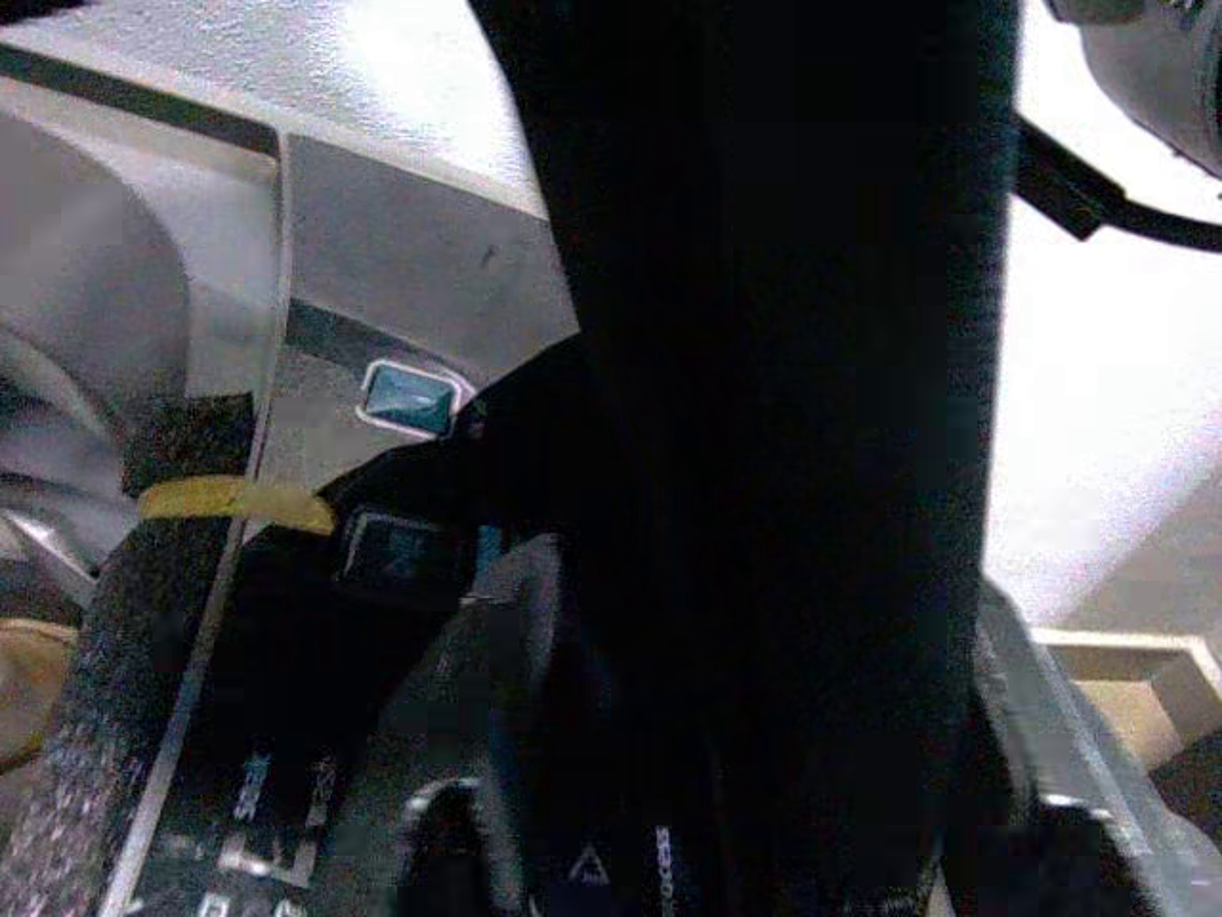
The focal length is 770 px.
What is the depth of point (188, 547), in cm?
13.1
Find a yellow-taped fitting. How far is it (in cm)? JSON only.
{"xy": [210, 495], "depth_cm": 13.4}
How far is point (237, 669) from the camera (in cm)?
12.0
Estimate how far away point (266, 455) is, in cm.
16.2
